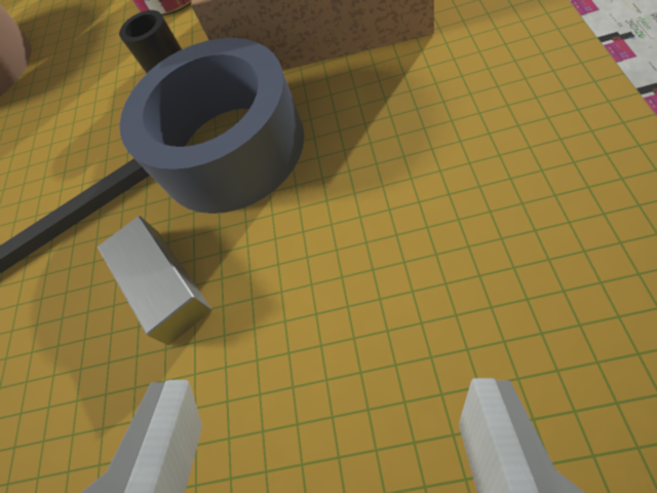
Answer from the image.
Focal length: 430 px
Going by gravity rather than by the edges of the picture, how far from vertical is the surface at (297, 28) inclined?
0 deg.
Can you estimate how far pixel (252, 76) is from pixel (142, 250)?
13.2 cm.
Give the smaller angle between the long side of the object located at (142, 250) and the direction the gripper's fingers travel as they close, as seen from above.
51 deg.
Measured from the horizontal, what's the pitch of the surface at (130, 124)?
0 deg.
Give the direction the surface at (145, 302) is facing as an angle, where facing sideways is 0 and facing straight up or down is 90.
90 deg.
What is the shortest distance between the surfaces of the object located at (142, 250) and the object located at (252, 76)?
2.3 cm.
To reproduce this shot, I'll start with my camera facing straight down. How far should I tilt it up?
30 deg.
